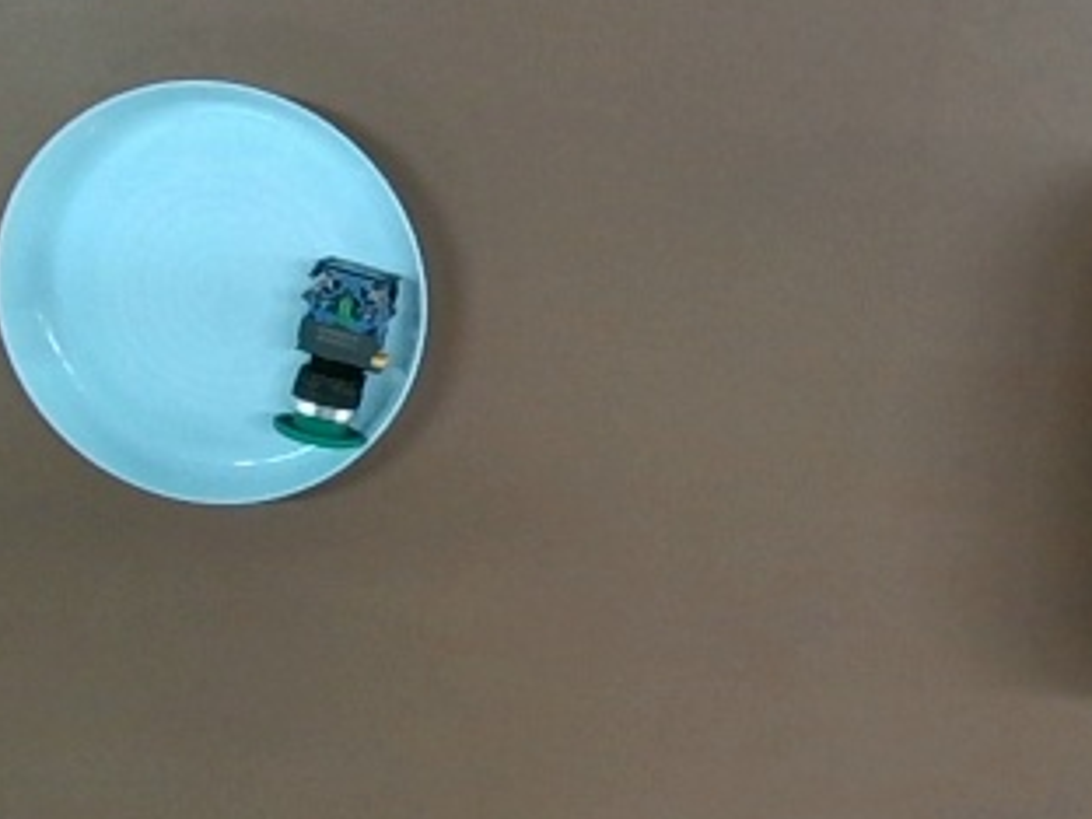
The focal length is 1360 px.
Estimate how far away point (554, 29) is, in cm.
58.4
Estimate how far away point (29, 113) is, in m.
0.584
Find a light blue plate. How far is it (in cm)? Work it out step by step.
Location: (162, 239)
Endpoints: (210, 82), (210, 502)
Size in pixels = 502 - 82 = 420 px
Physical size ≈ 18.4 cm
Depth = focal length · physical size / size in pixels = 1360 · 18.4 / 420 = 59.6 cm
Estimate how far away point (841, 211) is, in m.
0.603
